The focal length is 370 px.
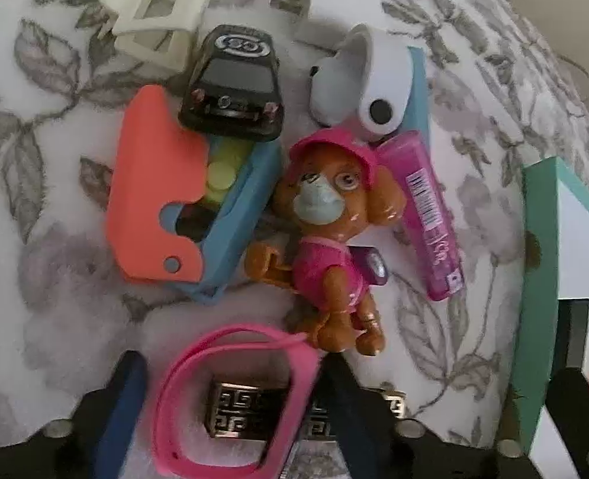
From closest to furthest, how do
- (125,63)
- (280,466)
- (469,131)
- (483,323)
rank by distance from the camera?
1. (280,466)
2. (125,63)
3. (483,323)
4. (469,131)

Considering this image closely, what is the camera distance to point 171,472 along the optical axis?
100 millimetres

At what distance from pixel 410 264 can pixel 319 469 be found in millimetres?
100

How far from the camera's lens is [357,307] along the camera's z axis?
0.130m

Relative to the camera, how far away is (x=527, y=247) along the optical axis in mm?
208

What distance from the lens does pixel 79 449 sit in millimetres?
61

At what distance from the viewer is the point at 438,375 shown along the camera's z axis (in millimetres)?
163

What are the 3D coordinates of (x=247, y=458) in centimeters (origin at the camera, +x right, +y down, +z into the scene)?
(-1.5, 8.4, 12.1)

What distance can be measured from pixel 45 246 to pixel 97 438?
0.076m

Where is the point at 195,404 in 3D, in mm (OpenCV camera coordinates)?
(-34, 59, 118)

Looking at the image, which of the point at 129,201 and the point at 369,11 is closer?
the point at 129,201

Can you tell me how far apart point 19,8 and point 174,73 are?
0.319 feet

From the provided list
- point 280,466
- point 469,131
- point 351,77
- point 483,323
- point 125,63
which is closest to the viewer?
point 280,466

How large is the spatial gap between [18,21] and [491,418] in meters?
0.334

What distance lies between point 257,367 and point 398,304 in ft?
0.232

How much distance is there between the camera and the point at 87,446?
6.1 cm

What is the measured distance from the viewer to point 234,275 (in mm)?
133

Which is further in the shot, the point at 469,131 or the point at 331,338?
the point at 469,131

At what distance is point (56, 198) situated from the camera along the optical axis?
0.112m

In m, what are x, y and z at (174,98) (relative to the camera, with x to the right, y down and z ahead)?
(-0.047, -0.060, 0.138)

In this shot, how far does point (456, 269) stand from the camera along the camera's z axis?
15.5cm

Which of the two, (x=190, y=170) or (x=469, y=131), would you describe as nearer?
(x=190, y=170)

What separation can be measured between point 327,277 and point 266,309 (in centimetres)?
3.2
